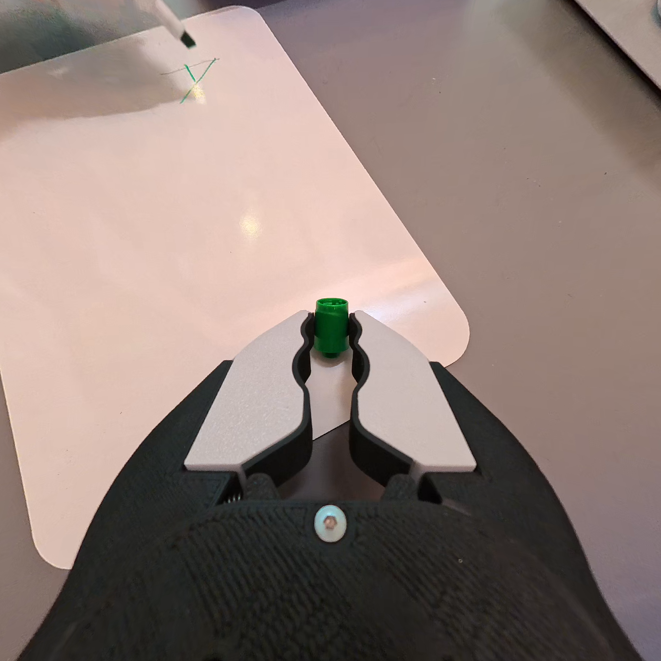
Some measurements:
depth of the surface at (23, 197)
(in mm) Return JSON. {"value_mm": 171}
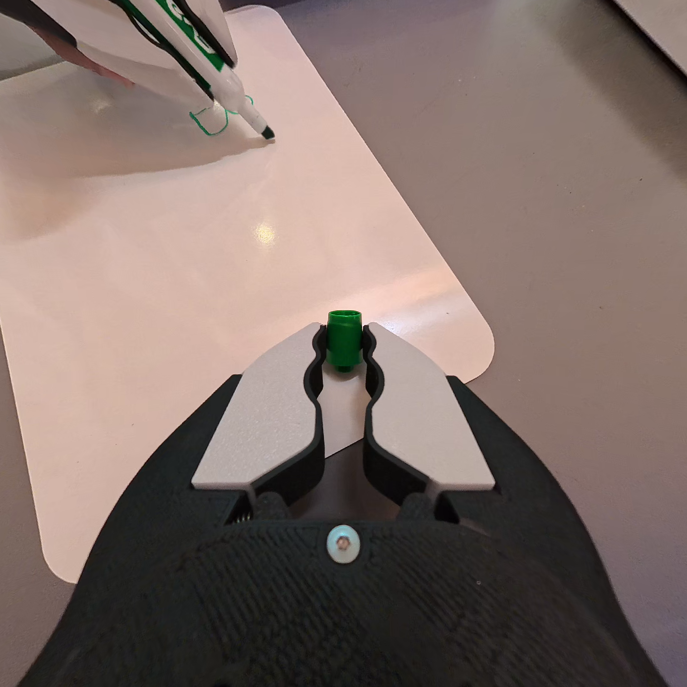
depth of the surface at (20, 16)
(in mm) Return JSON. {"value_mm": 121}
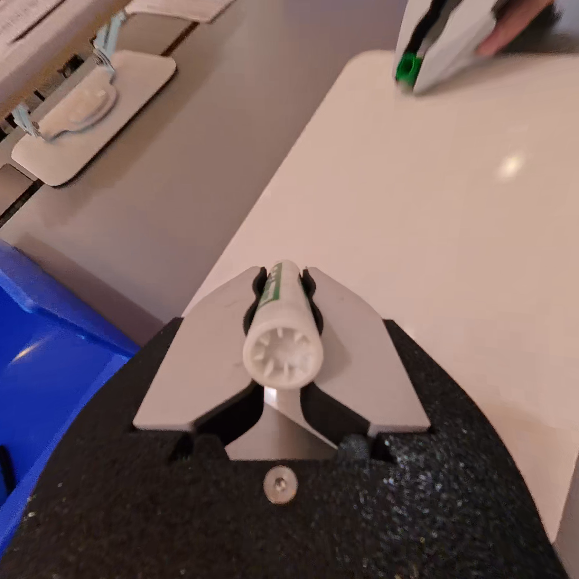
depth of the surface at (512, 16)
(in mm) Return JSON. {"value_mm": 198}
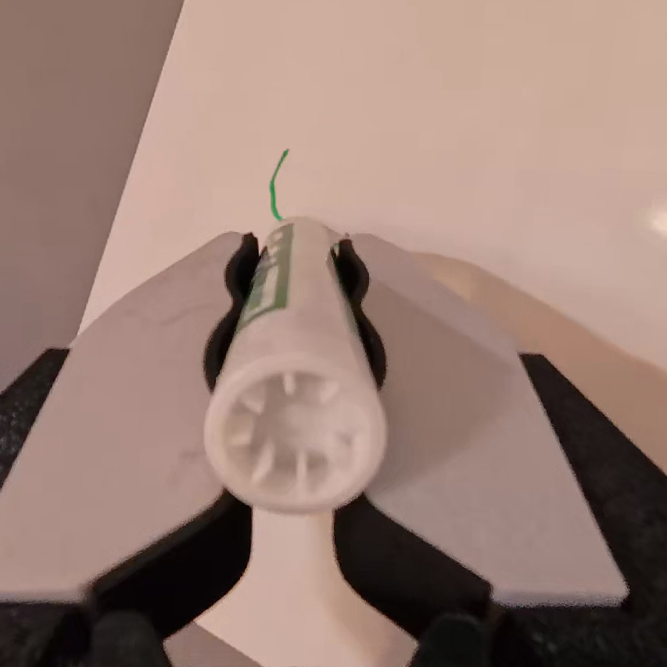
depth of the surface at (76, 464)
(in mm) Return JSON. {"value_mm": 75}
